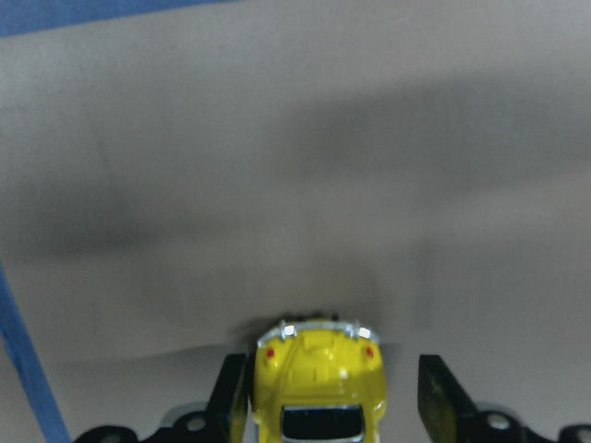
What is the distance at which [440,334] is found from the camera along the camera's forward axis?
0.172m

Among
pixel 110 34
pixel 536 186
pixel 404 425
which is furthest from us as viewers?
pixel 404 425

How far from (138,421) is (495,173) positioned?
0.173 metres

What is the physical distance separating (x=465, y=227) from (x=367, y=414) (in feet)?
0.246

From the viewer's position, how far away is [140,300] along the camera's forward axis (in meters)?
0.162

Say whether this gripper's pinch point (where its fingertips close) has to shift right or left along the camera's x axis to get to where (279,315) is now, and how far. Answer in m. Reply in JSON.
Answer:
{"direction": "left", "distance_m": 0.020}

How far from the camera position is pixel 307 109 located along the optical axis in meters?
0.142

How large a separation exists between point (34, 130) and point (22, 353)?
0.089 meters

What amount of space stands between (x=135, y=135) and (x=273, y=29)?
0.187 feet

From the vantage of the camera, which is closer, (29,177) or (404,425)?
(29,177)

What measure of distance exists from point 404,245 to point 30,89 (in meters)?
0.137

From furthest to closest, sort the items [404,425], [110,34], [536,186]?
[404,425] → [536,186] → [110,34]

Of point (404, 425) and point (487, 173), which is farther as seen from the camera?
point (404, 425)

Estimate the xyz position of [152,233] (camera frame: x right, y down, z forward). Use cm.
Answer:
(-5.3, 0.4, 15.3)

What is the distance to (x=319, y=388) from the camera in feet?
0.472

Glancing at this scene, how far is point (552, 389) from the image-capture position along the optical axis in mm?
183

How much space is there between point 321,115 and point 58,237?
0.102 metres

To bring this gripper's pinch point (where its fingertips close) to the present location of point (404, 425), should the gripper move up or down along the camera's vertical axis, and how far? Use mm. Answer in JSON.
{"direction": "down", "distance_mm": 31}

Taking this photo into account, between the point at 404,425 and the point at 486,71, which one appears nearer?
the point at 486,71

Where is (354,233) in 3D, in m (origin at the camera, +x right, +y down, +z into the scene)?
(0.020, 0.005, 0.156)

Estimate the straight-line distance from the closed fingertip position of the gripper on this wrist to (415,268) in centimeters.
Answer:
5.2

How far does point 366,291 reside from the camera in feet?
0.538

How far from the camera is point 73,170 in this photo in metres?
0.145

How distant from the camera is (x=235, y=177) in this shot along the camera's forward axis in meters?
0.148

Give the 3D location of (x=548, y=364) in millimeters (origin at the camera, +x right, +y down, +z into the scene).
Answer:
(104, 60, 179)

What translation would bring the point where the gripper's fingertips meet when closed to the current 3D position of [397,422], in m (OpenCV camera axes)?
(0.031, 0.029, 0.025)

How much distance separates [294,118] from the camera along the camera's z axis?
14.2 centimetres
